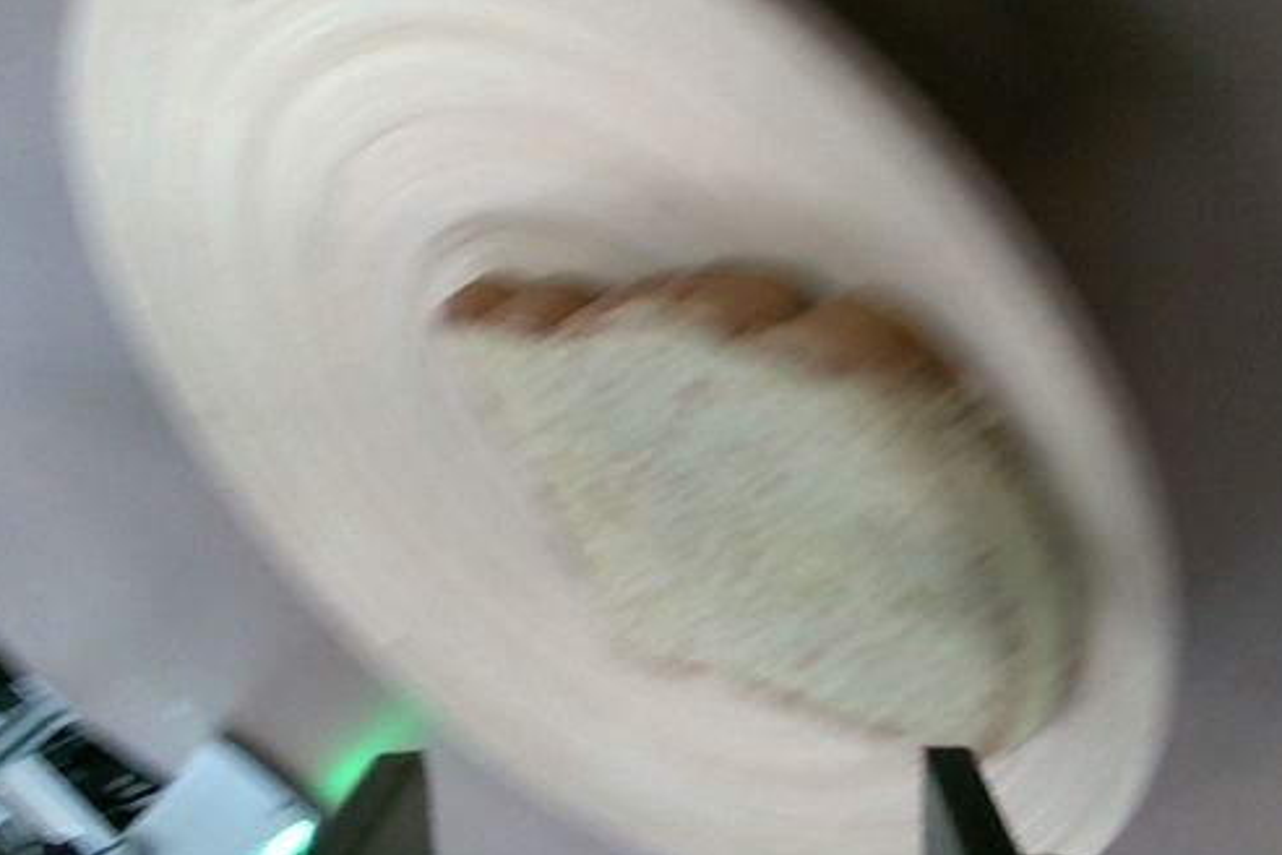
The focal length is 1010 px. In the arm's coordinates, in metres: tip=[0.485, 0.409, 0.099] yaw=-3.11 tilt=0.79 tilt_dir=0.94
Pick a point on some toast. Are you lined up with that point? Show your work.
Toast: pixel (762, 514)
Where the gripper would land if lowered straight down: (841, 546)
Gap right in the picture ≈ -0.019 m
Gap up in the picture ≈ -0.003 m
Picture right, in the arm's axes = (cos(yaw), sin(yaw)) = (cos(-3.11), sin(-3.11)) = (-1.000, -0.032)
Picture up, in the arm's axes = (-sin(yaw), cos(yaw)) = (0.032, -1.000)
Move = gap right * picture right + gap up * picture up = -0.019 * (-1.000, -0.032) + (-0.003) * (0.032, -1.000) = (0.019, 0.004) m
Goal = tip + move = (0.485, 0.409) + (0.019, 0.004) = (0.504, 0.413) m
Distance to move = sqrt(0.019^2 + 0.004^2) = 0.019 m
Lined up (within 0.02 m)? 0.019 < 0.02, so yes
